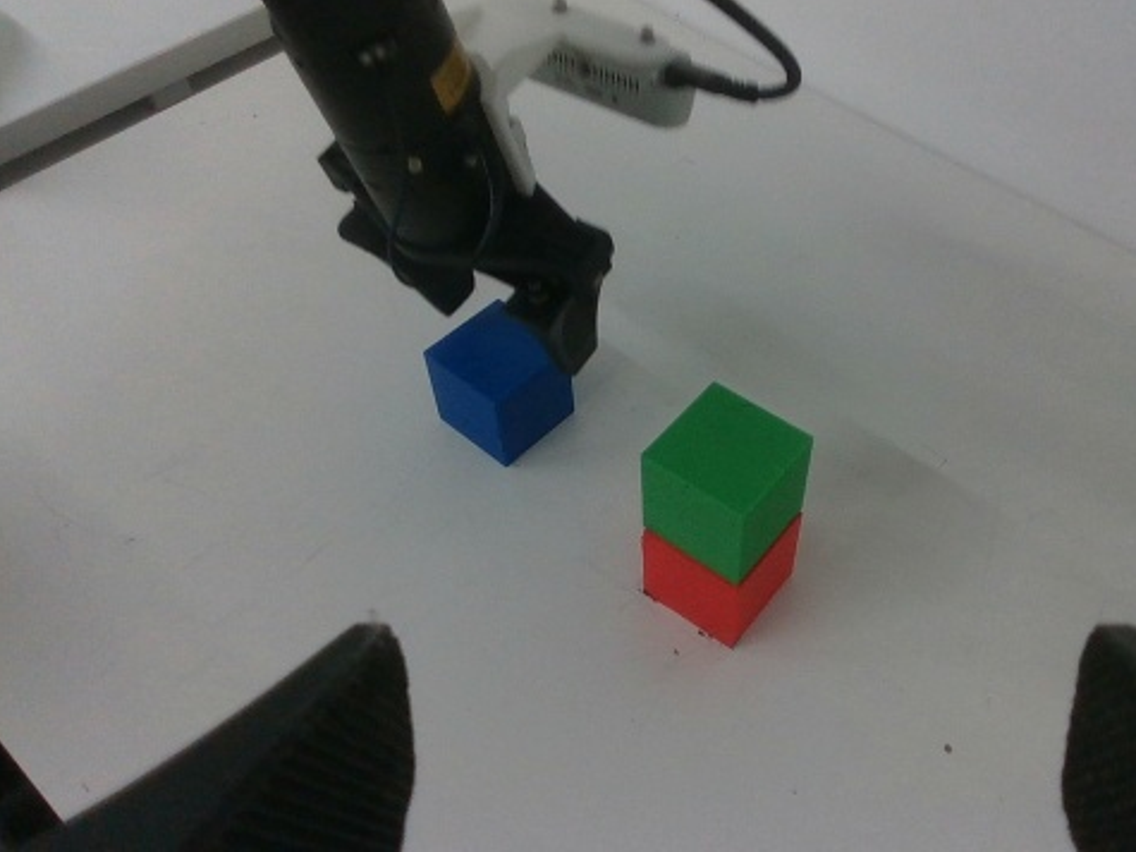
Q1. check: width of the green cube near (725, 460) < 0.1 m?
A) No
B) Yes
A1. B)

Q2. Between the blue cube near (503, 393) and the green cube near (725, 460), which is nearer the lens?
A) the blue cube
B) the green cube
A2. B)

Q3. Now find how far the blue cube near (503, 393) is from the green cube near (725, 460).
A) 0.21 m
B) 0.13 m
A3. B)

